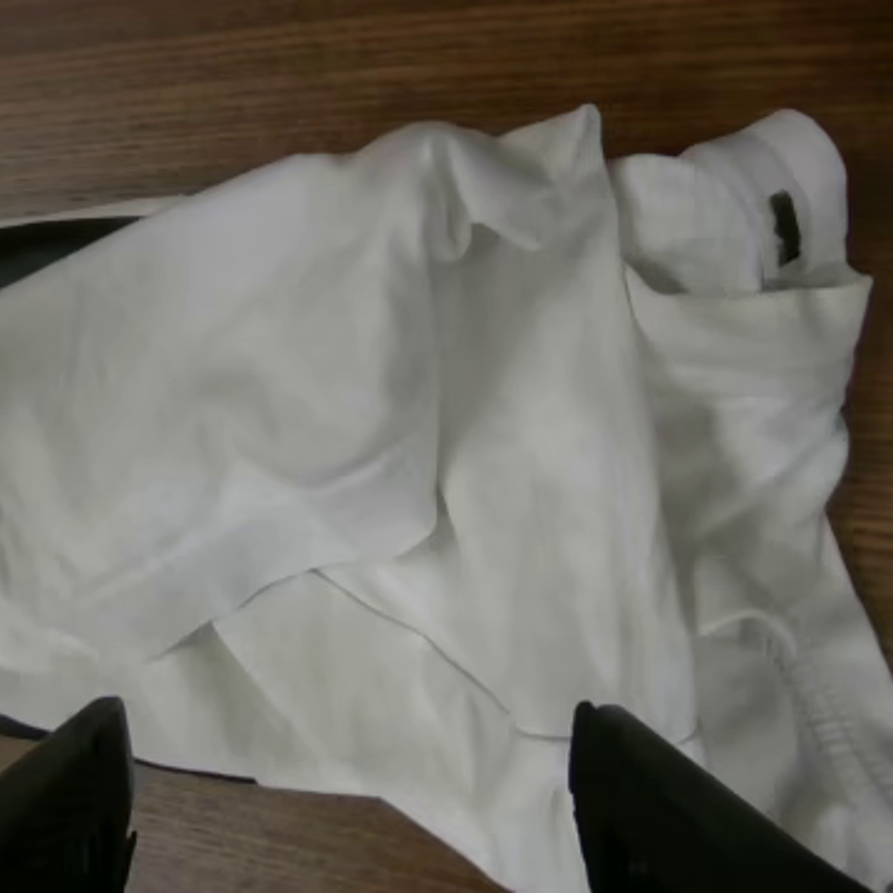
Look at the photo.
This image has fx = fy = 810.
would 10 cm of forward travel leave the gripper short of the white cloth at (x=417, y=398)
Reply YES or NO.
Answer:
NO
Sideways move to line up with the white cloth, please.
Answer:
right: 0.9 cm
Report the white cloth's offset above or below the gripper's aim line in the gripper's frame.
Answer:
up: 1.3 cm
